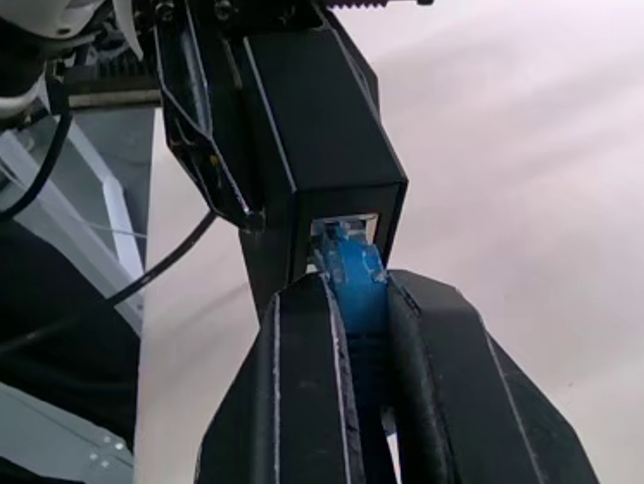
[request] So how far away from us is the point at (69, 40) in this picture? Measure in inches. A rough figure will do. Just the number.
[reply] 10
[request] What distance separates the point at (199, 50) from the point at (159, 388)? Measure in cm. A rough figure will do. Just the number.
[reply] 21
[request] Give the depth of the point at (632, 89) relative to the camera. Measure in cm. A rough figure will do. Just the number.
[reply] 33
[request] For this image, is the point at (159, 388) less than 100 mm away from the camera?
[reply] nope
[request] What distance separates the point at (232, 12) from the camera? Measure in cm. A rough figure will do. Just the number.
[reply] 14
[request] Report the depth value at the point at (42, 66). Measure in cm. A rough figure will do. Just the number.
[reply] 26
